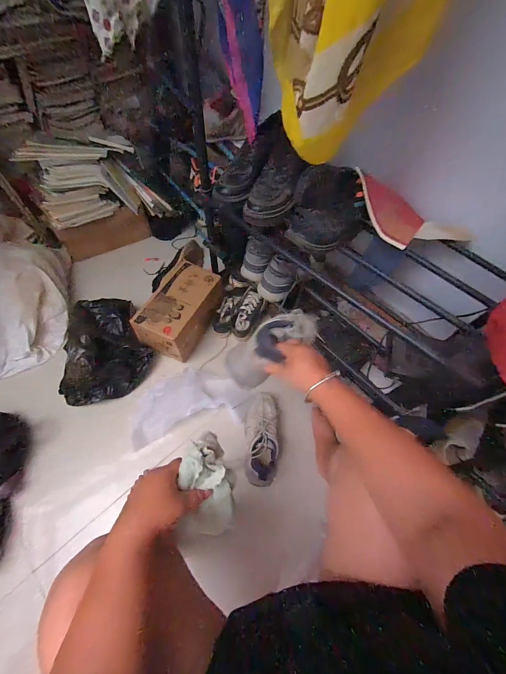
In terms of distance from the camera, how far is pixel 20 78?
2.954 ft

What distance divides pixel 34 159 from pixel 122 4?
0.62 m

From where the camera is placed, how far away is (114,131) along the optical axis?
1.10m

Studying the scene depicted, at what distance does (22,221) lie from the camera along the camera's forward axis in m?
1.09

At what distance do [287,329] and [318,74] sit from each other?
0.36 metres

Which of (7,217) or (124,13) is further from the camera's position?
(7,217)

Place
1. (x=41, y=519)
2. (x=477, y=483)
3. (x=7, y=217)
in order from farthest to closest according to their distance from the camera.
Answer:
(x=7, y=217) > (x=41, y=519) > (x=477, y=483)

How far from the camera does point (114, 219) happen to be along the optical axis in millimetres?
1157

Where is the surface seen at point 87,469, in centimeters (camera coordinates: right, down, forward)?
(-51.1, 41.0, 81.5)

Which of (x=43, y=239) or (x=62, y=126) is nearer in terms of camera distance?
(x=62, y=126)

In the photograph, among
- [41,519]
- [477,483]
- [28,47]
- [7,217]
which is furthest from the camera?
[7,217]

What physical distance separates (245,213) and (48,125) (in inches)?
37.28

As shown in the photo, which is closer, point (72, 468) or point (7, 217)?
point (72, 468)

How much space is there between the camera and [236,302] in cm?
103.1

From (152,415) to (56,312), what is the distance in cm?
53.6

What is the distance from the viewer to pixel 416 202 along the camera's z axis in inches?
24.95

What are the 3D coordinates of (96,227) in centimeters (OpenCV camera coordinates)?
(-67.1, -47.2, 113.2)

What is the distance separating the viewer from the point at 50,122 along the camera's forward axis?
100.1 cm

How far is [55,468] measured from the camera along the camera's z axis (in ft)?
2.62

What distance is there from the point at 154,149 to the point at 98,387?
971 millimetres

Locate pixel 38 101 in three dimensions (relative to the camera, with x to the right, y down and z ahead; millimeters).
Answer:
(-771, -848, 951)

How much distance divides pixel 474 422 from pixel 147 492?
616 millimetres

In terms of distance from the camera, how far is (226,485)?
1.386 feet
